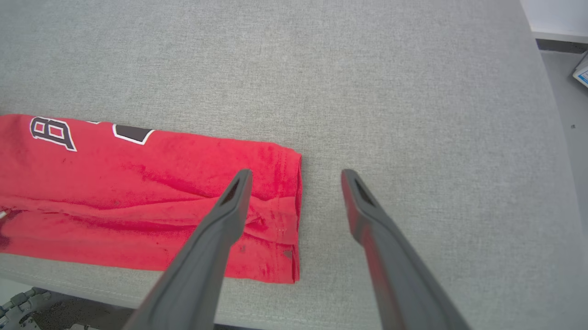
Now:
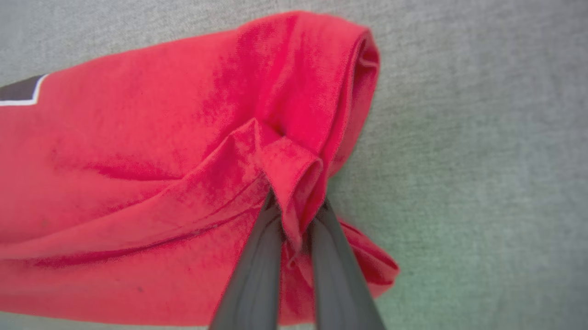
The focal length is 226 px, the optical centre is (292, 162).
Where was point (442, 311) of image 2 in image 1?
[310, 276]
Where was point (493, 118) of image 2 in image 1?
[340, 198]
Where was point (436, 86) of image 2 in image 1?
[322, 181]
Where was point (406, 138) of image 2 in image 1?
[308, 198]
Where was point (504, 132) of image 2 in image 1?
[343, 204]
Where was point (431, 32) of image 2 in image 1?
[324, 161]
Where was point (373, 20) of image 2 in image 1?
[305, 151]
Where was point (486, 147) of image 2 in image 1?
[336, 208]
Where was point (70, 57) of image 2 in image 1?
[161, 120]
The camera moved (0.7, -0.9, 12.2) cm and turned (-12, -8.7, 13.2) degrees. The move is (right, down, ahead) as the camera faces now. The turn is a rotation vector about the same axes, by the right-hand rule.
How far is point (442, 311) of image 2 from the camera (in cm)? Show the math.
In image 1: (310, 276)
Lens distortion: too large to triangulate
Estimated depth ≈ 8.3 cm
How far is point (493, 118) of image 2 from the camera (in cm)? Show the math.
In image 1: (340, 198)
Lens distortion: too large to triangulate
Estimated depth ≈ 7.5 cm
